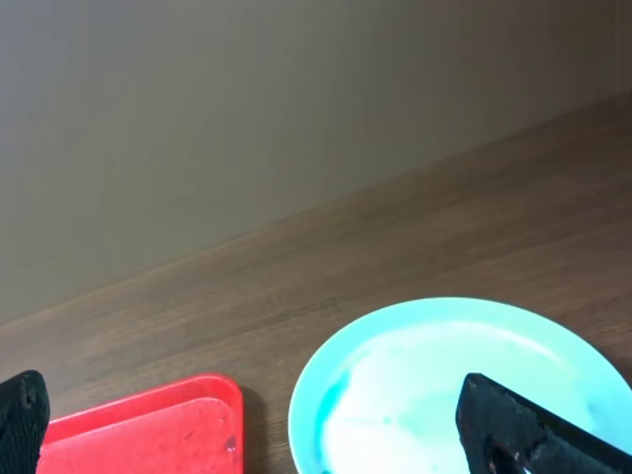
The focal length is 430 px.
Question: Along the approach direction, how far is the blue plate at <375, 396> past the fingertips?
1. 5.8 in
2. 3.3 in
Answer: 1.

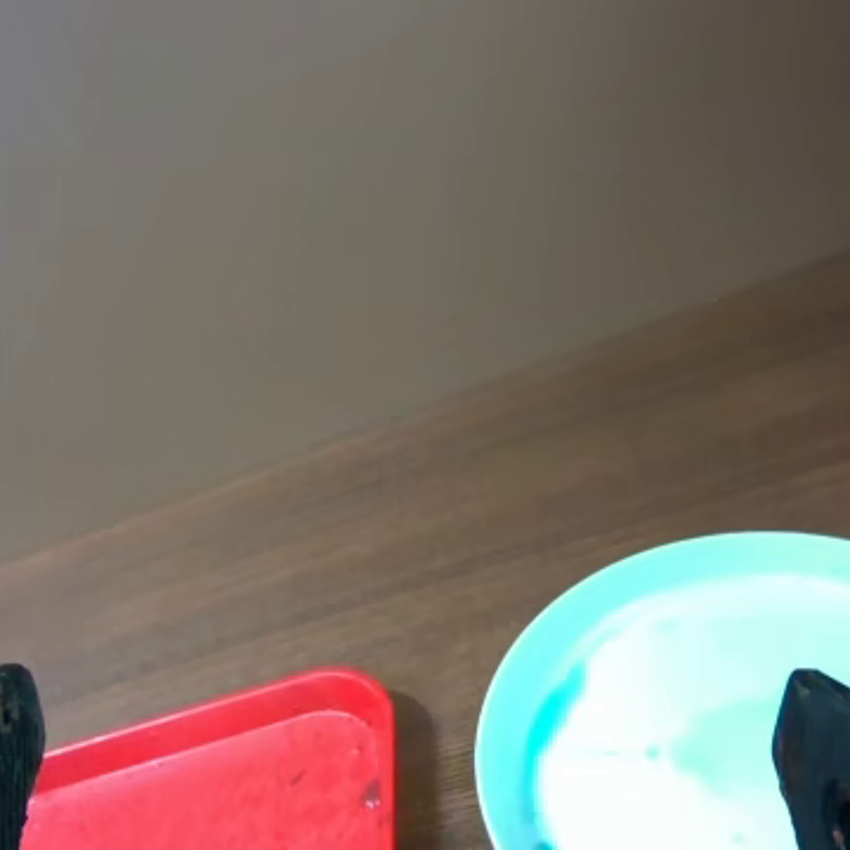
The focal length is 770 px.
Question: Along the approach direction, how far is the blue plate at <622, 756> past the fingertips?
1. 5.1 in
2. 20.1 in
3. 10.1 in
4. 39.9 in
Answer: 1.

